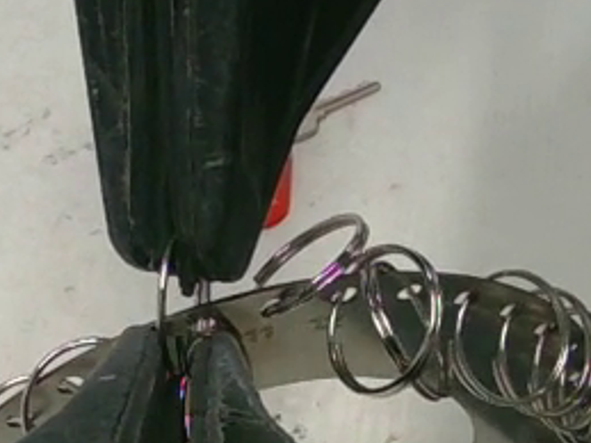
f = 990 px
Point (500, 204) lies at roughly 15 in from the camera.
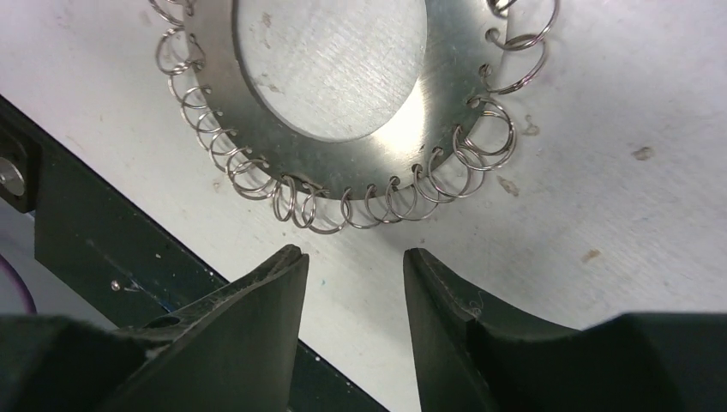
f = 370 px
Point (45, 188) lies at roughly 11 in from the camera.
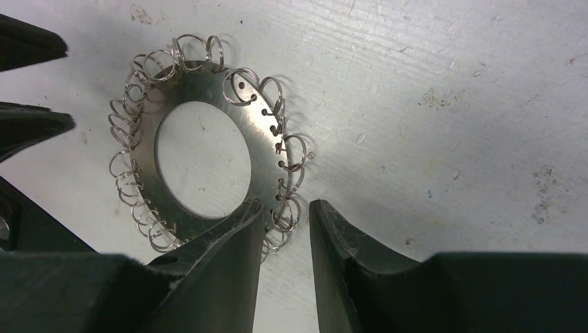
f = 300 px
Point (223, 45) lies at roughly 8 in from the camera.
